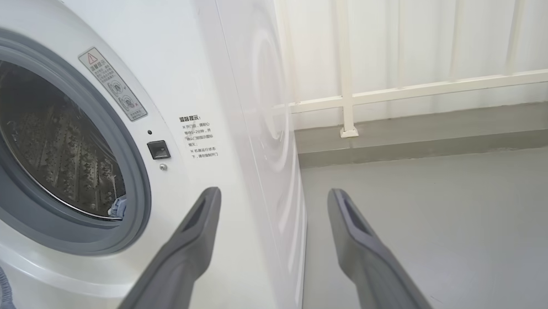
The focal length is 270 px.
Query: Now determine: point (377, 125) or point (205, 51), which is farther from the camera?
Result: point (377, 125)
Query: camera to point (63, 8) distance pls
Roughly is fine.
Result: 229 millimetres
Query: What's the range from the camera to point (429, 162)? Roughly is fine.
Result: 939 millimetres
Query: distance camera point (442, 252)
Roughly is fine.
Result: 624 millimetres
Query: Of the two, point (37, 207) and point (44, 10), which one is farther back?
Result: point (37, 207)
Query: Not the pixel distance, the real one: how far is point (63, 8) from point (377, 125)? Roughly is fine.
Result: 1065 millimetres
Query: Point (442, 252) and point (205, 51): distance? Roughly is fine.
Result: 673 millimetres
